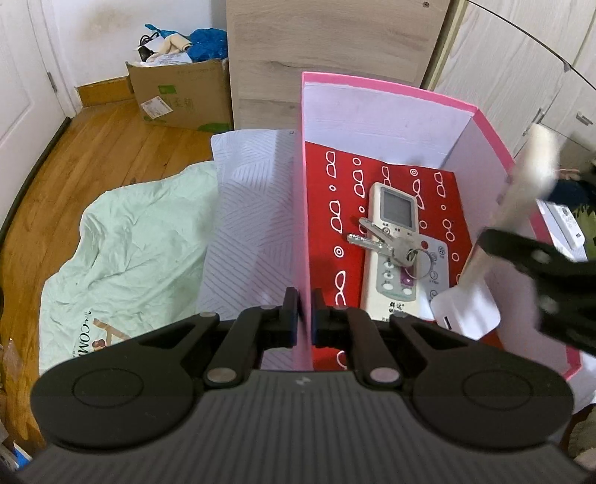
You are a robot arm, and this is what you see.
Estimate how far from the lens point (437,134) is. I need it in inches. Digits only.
11.2
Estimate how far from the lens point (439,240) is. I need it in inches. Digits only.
10.1
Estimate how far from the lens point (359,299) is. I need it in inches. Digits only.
8.4
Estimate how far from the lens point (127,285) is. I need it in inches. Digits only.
20.4
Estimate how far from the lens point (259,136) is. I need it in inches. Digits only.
13.1
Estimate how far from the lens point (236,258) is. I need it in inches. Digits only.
9.5
